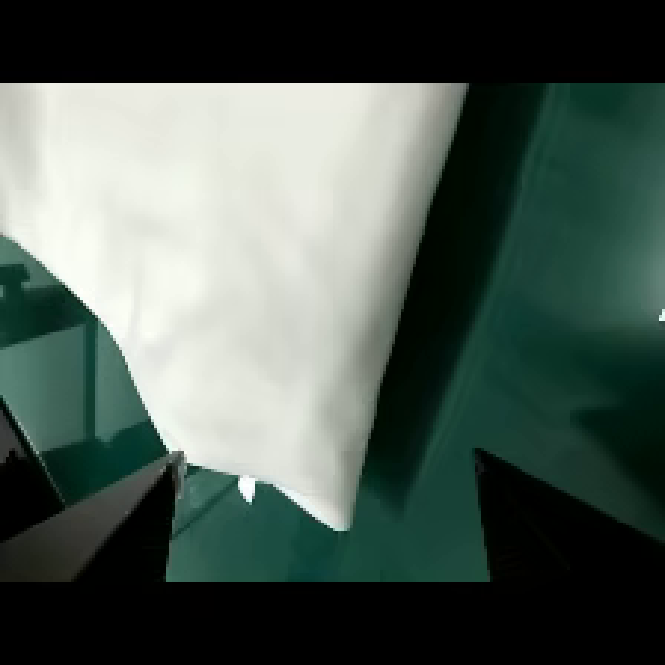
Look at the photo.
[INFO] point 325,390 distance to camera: 0.20 metres
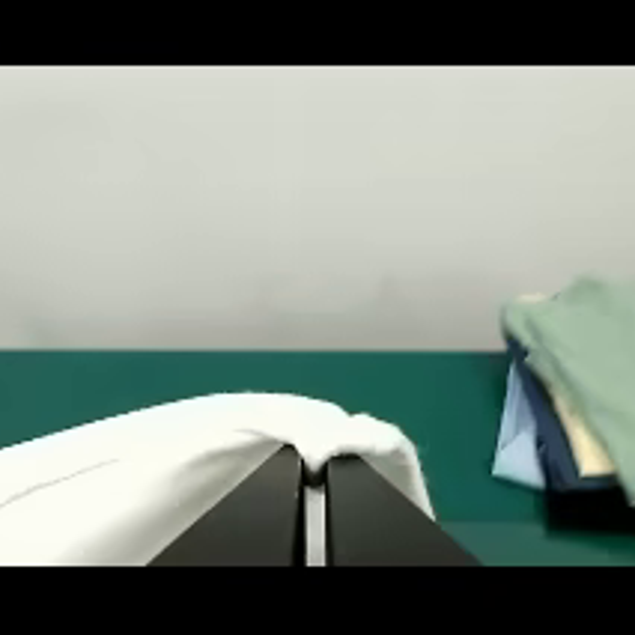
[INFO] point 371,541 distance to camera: 0.11 metres
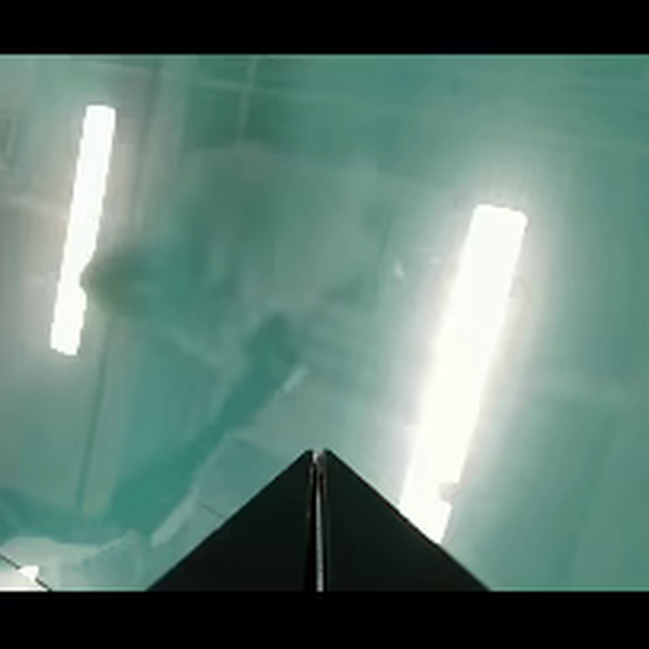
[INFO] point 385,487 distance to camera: 0.43 metres
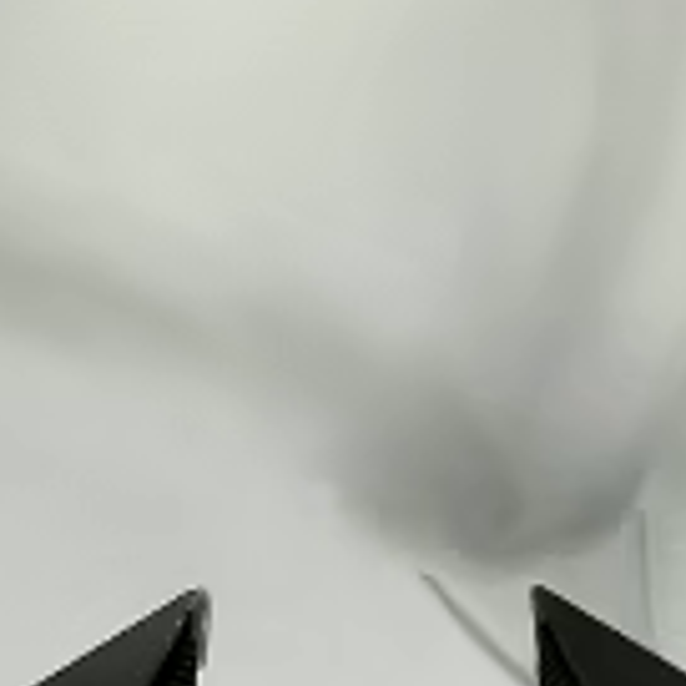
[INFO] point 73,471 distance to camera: 0.22 metres
